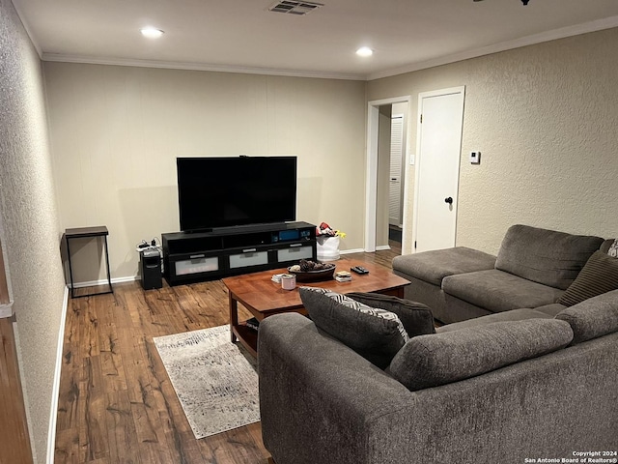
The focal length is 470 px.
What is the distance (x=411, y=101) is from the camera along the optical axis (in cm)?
538

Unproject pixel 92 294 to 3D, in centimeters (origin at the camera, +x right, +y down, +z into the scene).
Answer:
(-221, 64, 474)

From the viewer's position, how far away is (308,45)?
4.19 m

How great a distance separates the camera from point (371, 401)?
58.4 inches

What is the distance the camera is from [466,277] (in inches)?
143

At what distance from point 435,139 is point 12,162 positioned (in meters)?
4.09

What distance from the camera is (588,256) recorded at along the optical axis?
3.37 m

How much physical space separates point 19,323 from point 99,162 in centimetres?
341

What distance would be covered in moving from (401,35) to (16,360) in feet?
11.3

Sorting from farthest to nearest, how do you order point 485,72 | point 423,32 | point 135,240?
point 135,240, point 485,72, point 423,32

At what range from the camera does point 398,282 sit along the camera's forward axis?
11.3 feet

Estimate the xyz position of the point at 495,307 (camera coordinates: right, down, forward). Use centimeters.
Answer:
(130, 53, 324)

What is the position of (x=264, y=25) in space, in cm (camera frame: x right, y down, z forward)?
(-33, -152, 343)

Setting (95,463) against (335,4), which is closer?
(95,463)

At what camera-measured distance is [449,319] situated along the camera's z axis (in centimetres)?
371

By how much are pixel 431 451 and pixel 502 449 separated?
0.36 meters

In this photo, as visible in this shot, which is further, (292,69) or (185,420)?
(292,69)

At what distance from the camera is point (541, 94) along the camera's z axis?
3.93 m

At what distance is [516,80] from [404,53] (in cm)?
109

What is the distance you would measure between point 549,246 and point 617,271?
0.81 meters

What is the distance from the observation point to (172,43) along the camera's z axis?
4070mm

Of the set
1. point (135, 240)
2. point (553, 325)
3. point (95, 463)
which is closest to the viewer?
point (553, 325)
